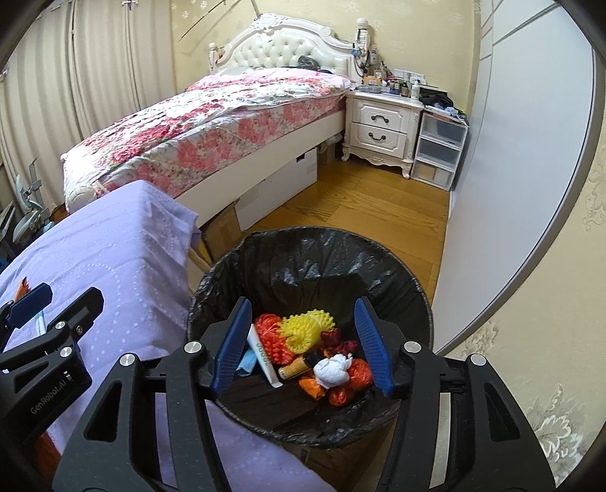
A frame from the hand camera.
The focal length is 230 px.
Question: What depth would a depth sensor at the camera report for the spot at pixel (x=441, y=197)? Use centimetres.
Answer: about 138.3 centimeters

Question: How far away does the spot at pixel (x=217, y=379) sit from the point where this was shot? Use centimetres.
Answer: about 6.3 centimeters

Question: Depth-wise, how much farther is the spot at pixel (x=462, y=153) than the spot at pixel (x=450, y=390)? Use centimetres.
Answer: about 120.6 centimeters

